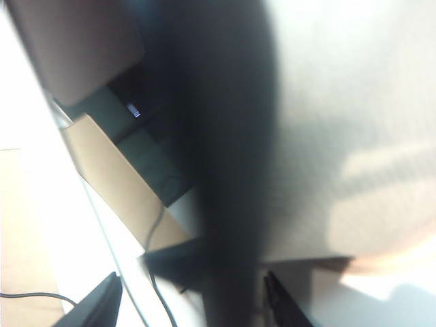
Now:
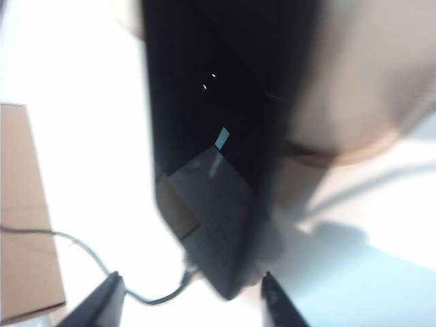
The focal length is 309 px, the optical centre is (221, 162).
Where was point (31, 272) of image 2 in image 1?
out of view
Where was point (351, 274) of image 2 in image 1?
out of view
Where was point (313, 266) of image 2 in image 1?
out of view
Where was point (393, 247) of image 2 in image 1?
out of view
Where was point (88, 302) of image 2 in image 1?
on the gripper
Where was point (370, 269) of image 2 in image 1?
out of view
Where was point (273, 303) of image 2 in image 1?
on the gripper
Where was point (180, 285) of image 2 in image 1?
out of view
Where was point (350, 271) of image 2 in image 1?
out of view
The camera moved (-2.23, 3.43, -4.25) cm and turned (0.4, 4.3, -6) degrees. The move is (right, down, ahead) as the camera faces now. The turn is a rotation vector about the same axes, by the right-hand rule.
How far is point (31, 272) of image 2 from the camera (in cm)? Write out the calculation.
Same point in image 1: out of view, so can't triangulate
Estimated depth ≈ 36.4 cm
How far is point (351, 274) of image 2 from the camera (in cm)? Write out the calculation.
Same point in image 1: out of view, so can't triangulate
Estimated depth ≈ 13.3 cm
